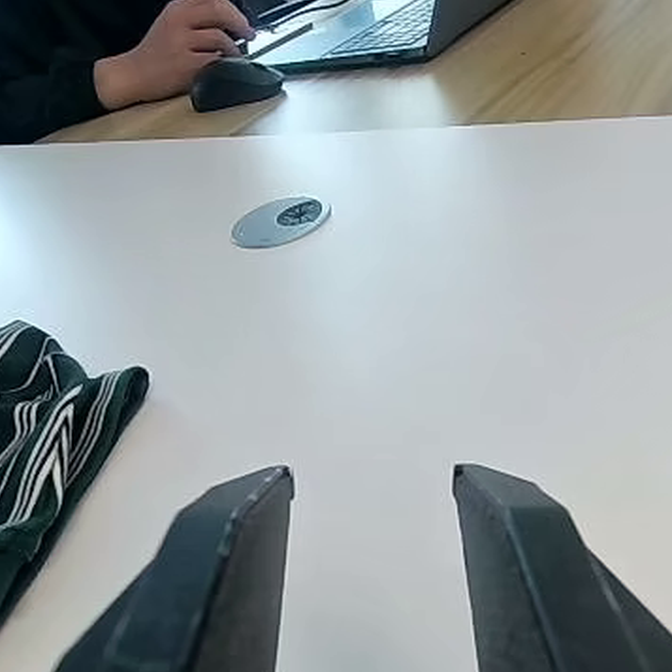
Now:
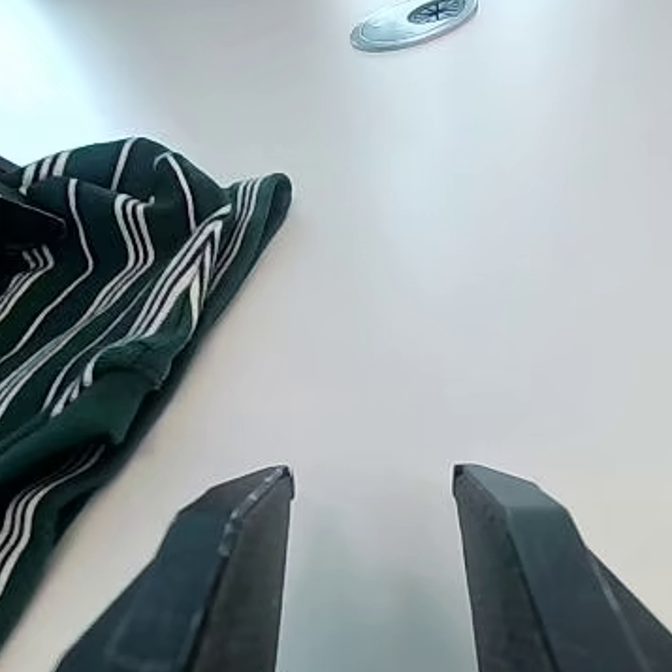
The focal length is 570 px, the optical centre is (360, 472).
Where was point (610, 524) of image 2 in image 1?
[368, 660]
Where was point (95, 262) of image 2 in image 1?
out of view
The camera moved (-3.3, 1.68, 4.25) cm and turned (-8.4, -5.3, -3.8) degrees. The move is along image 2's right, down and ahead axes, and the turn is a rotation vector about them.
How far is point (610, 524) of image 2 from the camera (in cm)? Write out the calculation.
Match in image 1: (368, 660)
Lens distortion: small
With the camera's turn undone = (368, 660) rotated by (8.4, 5.3, 3.8) degrees = (410, 573)
Shift in x = 410 − 610 = -200 px
Pixels from centre = 410 − 360 = 50 px
Depth = (focal length × move right − pixels from centre × move ahead) ÷ shift = (570 × (-3.3) − 50 × 4.25) ÷ (-200) = (-1881 − 212.5) ÷ (-200) = -2093.5 ÷ (-200) = 10.5 cm
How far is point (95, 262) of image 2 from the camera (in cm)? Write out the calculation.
Match in image 1: out of view, so can't triangulate
Estimated depth ≈ 20.7 cm
